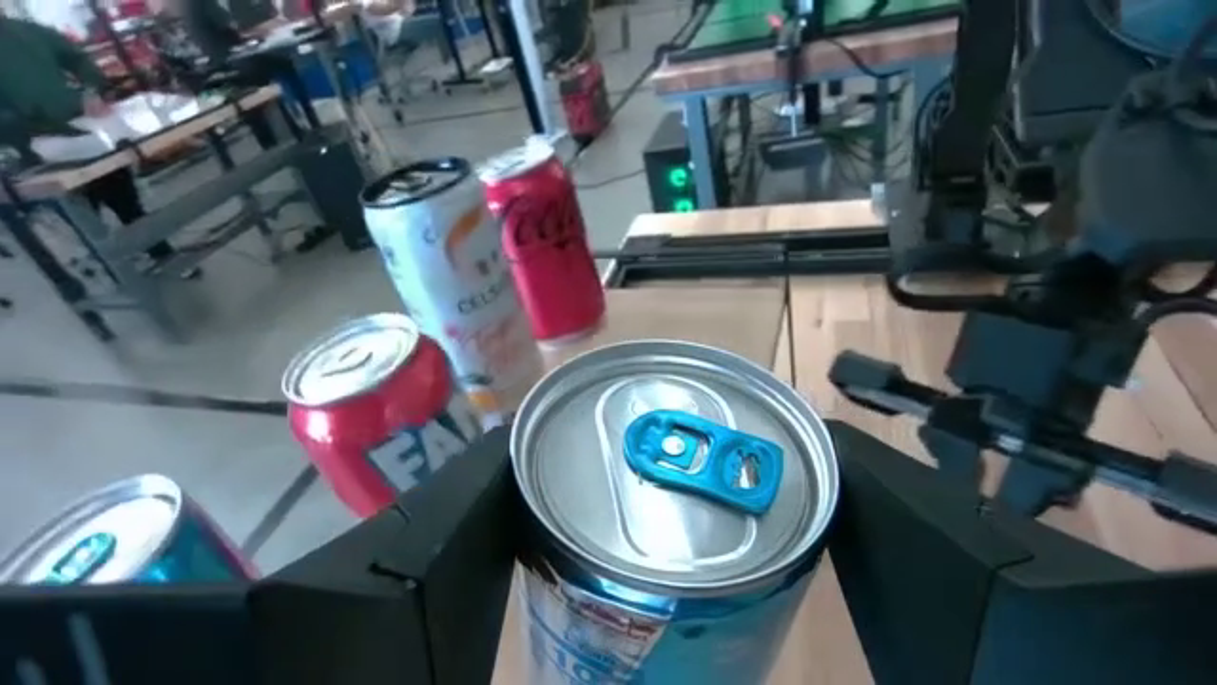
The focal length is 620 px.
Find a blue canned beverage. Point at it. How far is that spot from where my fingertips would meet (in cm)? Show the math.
Where the fingertips would meet: at (670, 456), depth ≈ 11.0 cm
Blue canned beverage: at (670, 499), depth ≈ 9.0 cm
Ahead = object depth − fingertip depth = 9.0 − 11.0 = -2.0 cm
Right of the fingertips ≈ -0.2 cm
Down from the fingertips ≈ 0.3 cm
Total distance = √(ahead² + right² + down²) = √((-2.0)² + (-0.2)² + 0.3²) = 2.0 cm
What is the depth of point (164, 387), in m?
2.69
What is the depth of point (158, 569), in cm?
15.4
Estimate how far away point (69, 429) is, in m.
2.57
